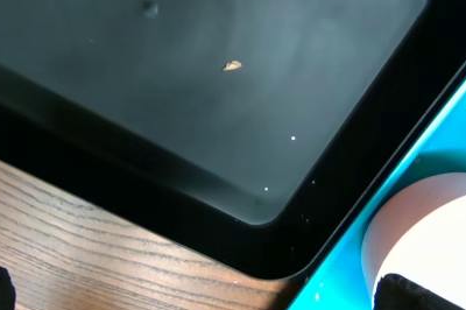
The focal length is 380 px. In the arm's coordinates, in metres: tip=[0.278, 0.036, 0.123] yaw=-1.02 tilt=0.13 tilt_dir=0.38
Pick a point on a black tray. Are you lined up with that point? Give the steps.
Black tray: pixel (143, 136)
Where the gripper would land: (189, 142)
Error right in the picture ≈ -0.025 m
Error up in the picture ≈ 0.004 m
Picture right, in the arm's axes = (cos(yaw), sin(yaw)) = (cos(-1.02), sin(-1.02)) = (0.523, -0.852)
Picture up, in the arm's axes = (-sin(yaw), cos(yaw)) = (0.852, 0.523)
Move = error right × picture right + error up × picture up = -0.025 × (0.523, -0.852) + 0.004 × (0.852, 0.523) = (-0.010, 0.023) m
New position = tip + move = (0.278, 0.036) + (-0.010, 0.023) = (0.268, 0.059) m
Distance to move = √((-0.010)² + 0.023²) = 0.025 m
Lined up (within 0.02 m)? 0.025 ≥ 0.02, so no
